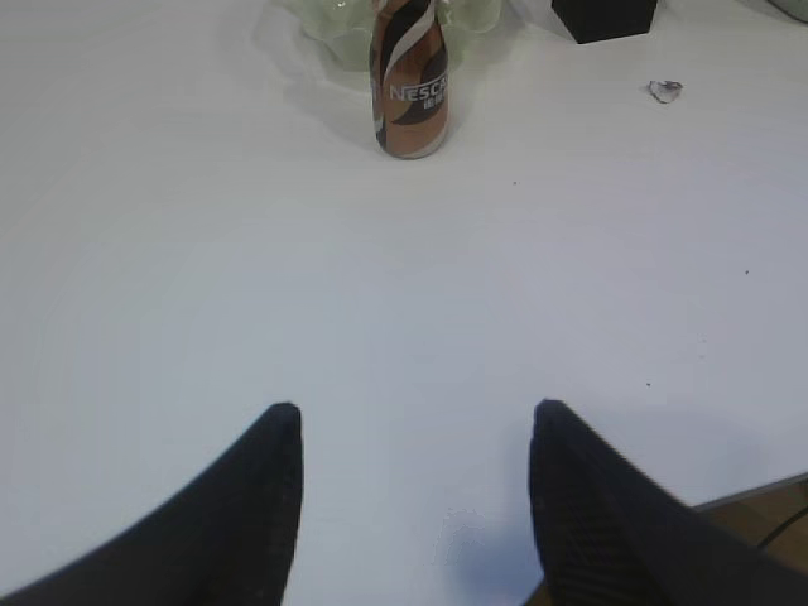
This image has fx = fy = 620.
**Question:** how far should the hand go to the side and up or down to be in front of the bottle located at (408,47)
[A] 2 millimetres to the left / 70 millimetres down [B] 2 millimetres to the left / 70 millimetres up
**Answer:** [B] 2 millimetres to the left / 70 millimetres up

**Question:** how far forward must the claw go to be level with the bottle located at (408,47)
[A] 108 millimetres [B] 623 millimetres [C] 347 millimetres [D] 194 millimetres
**Answer:** [C] 347 millimetres

